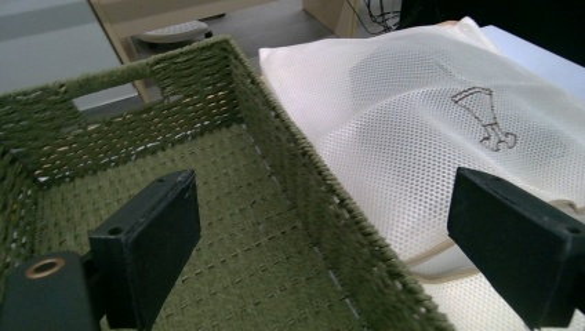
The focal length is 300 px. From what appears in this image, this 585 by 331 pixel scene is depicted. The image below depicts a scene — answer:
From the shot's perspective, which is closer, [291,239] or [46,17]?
[291,239]

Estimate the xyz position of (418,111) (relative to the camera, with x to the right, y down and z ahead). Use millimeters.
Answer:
(126, -55, 299)

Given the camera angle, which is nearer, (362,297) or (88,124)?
(362,297)

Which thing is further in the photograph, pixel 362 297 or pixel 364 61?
pixel 364 61

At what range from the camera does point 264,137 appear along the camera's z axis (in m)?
0.323

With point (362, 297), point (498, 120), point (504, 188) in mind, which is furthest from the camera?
point (498, 120)

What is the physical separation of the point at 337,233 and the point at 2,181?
0.316 m

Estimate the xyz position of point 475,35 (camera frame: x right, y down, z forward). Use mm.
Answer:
(311, -223, 506)

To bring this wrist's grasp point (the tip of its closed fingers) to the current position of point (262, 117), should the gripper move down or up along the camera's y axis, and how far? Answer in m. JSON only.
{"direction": "up", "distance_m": 0.055}

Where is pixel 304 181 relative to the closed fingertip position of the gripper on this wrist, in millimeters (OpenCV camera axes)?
(0, 6, 135)

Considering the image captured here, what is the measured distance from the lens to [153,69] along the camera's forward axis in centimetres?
31.4

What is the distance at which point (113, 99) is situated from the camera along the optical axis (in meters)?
1.335

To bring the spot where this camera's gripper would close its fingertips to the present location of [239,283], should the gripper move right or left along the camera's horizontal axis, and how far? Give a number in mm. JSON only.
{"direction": "left", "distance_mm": 58}

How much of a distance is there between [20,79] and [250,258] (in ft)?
4.506

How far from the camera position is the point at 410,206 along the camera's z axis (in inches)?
9.75

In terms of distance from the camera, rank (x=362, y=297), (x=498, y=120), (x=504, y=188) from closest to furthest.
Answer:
1. (x=504, y=188)
2. (x=362, y=297)
3. (x=498, y=120)

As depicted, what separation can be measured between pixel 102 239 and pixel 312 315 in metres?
0.221

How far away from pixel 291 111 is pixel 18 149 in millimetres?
296

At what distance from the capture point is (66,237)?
1.002ft

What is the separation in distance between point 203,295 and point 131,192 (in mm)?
155

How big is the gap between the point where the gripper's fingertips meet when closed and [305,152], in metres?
0.108

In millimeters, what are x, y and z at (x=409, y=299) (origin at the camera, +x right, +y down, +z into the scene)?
(64, 74, 164)

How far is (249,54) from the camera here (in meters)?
1.679

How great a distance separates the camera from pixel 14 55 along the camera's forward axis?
107.7 cm

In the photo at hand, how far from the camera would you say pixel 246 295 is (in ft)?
0.855

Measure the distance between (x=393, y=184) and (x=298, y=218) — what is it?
0.102 meters

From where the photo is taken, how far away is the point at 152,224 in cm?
7.3
